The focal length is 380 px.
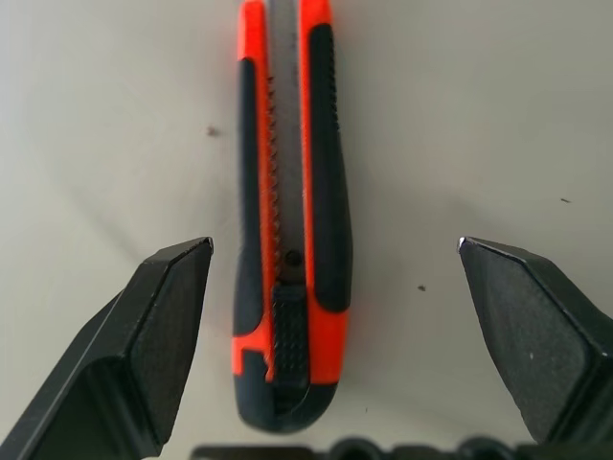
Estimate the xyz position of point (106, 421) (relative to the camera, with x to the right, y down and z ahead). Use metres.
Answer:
(-0.032, 0.031, 0.060)

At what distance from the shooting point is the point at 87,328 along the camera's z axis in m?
0.06

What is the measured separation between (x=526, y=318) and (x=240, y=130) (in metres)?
0.08

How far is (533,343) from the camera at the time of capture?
0.238ft

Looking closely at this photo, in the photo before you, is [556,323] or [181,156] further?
[181,156]

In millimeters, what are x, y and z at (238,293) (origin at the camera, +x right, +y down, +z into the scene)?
(-19, 17, 105)

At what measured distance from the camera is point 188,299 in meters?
0.08

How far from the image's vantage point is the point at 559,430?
0.07 m

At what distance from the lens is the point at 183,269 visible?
0.261ft

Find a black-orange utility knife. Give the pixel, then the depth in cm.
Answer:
(290,220), 11.1 cm

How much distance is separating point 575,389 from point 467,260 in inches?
1.55

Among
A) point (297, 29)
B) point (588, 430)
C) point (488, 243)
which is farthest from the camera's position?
point (297, 29)

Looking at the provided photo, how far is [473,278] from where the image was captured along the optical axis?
94mm

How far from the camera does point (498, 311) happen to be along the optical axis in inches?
3.31

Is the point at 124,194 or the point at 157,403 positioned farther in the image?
the point at 124,194

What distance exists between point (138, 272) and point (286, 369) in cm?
4.9

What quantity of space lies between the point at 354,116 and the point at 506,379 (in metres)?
0.08

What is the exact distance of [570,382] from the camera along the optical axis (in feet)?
0.21
